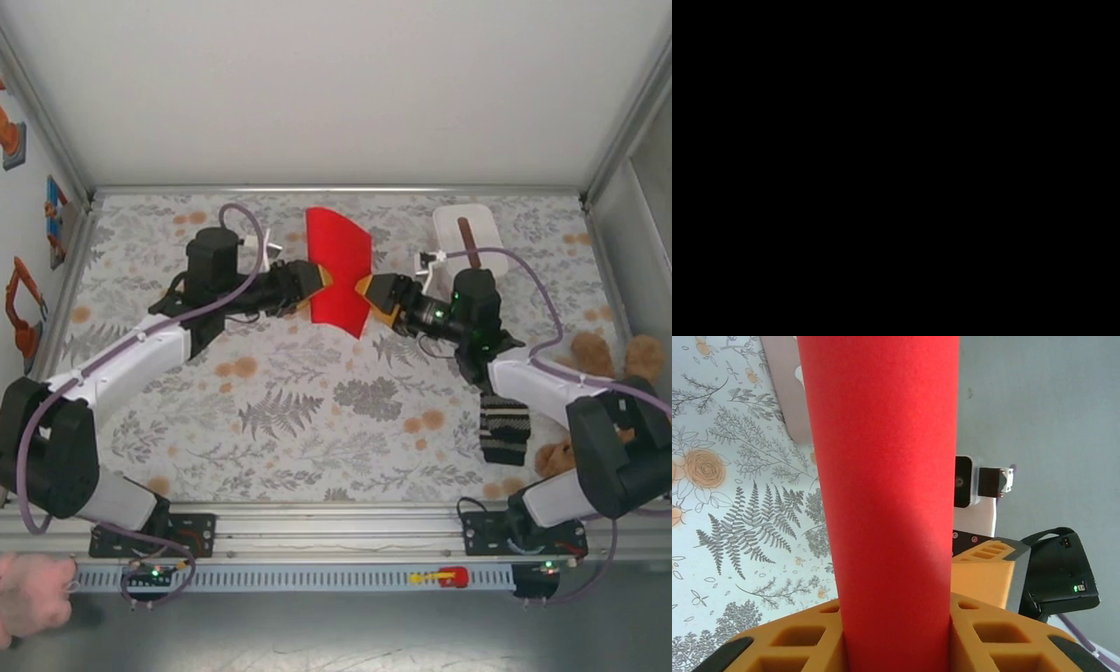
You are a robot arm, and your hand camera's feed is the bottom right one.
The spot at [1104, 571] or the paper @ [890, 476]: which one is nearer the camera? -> the paper @ [890, 476]
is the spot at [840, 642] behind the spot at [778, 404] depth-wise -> no
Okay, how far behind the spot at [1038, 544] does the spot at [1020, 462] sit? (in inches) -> approximately 16.1 inches
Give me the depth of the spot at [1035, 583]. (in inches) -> approximately 9.5 inches
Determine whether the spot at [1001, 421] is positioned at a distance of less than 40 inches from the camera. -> yes
